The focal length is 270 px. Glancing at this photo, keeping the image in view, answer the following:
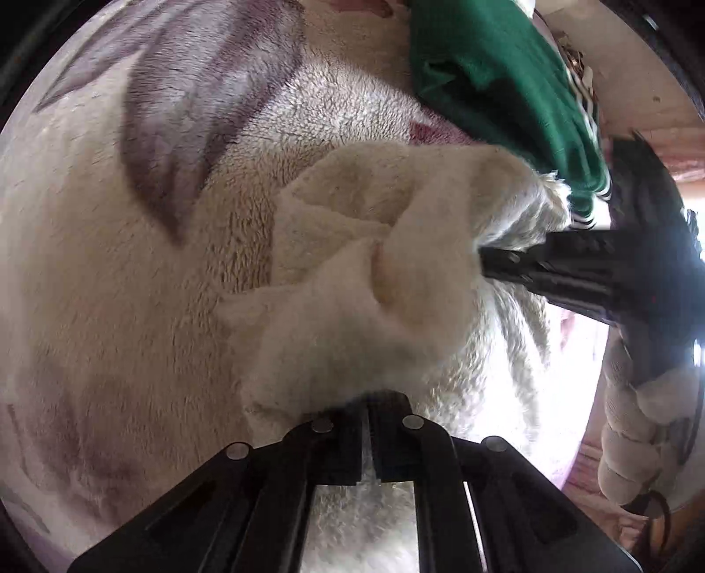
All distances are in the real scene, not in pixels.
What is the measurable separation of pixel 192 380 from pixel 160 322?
3.3cm

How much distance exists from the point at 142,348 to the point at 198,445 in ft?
0.192

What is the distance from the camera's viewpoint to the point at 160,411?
0.105 meters

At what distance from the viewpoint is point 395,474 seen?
0.208 ft

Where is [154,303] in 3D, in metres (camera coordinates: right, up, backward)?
(-0.097, -0.002, -0.106)

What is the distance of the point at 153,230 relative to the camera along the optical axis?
10.5 cm

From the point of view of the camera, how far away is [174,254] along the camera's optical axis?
0.362 ft

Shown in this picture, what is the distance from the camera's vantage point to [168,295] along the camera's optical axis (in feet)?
0.358

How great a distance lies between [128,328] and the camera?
99 millimetres

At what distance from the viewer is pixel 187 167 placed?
111 mm

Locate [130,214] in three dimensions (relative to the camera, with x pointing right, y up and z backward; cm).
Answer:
(-11.5, 4.3, -9.8)

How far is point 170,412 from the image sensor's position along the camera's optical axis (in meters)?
0.107

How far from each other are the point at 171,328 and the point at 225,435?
0.202ft

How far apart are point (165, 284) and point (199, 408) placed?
6.4 cm

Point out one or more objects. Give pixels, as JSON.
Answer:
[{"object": "cream fuzzy garment", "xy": [353, 309]}, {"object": "floral blanket", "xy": [110, 265]}, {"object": "green garment", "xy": [498, 75]}]
